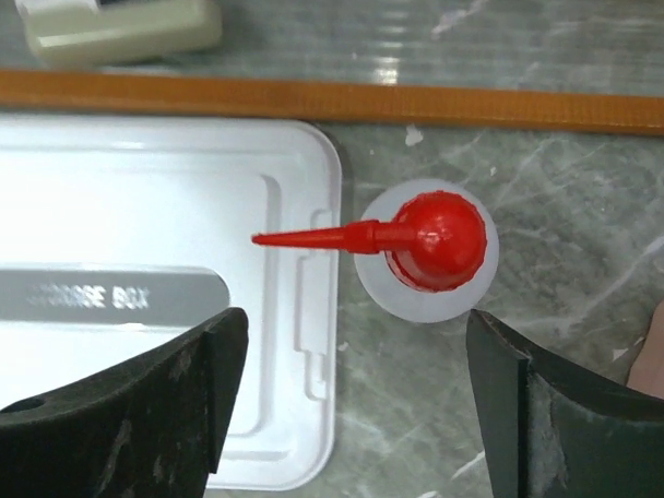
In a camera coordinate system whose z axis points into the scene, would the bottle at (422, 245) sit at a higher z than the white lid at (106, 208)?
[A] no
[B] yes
A
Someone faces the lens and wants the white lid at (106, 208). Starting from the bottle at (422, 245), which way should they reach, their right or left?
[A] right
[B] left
A
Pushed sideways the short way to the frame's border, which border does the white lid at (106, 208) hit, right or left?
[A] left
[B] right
A
